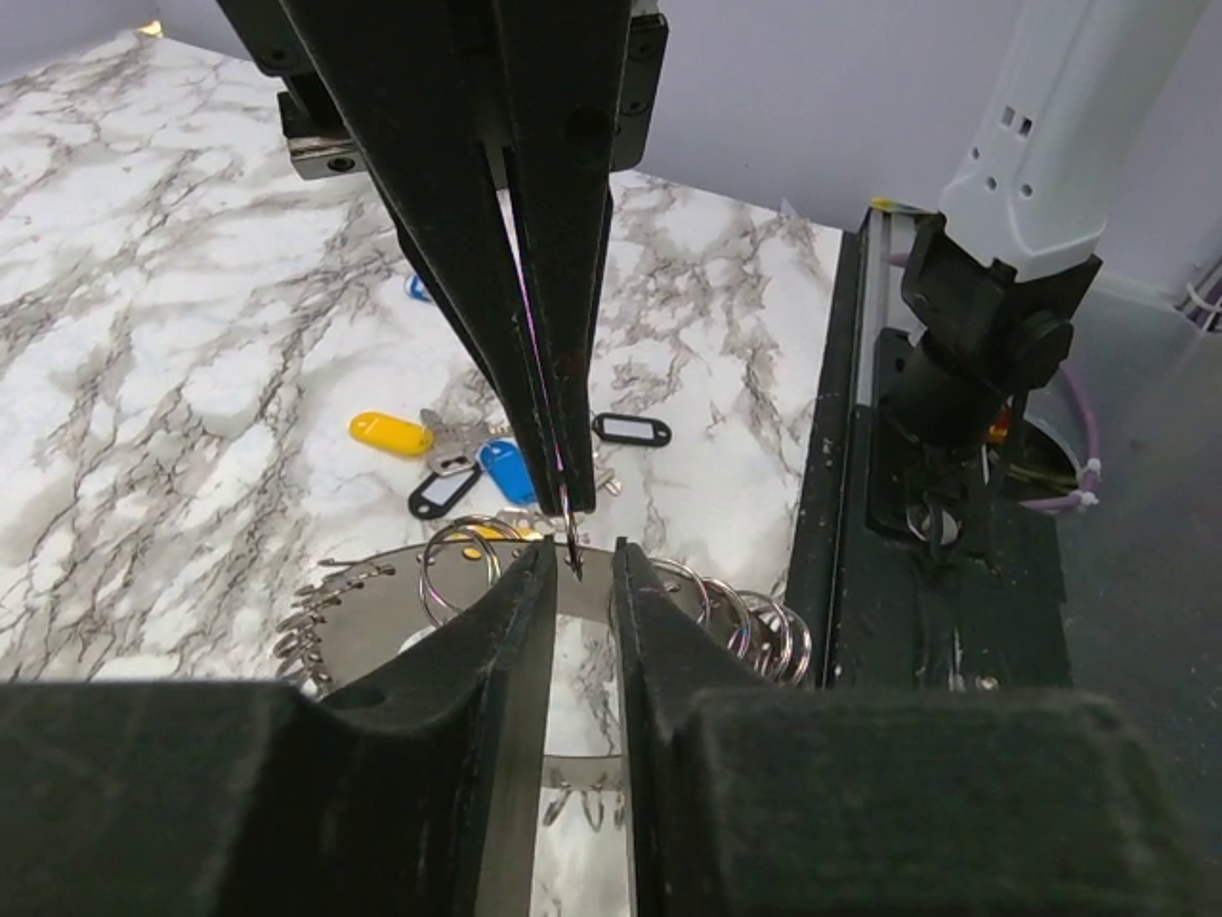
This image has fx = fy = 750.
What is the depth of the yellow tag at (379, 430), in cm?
43.8
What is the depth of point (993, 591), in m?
0.41
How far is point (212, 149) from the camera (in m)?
0.59
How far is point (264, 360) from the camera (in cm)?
44.4
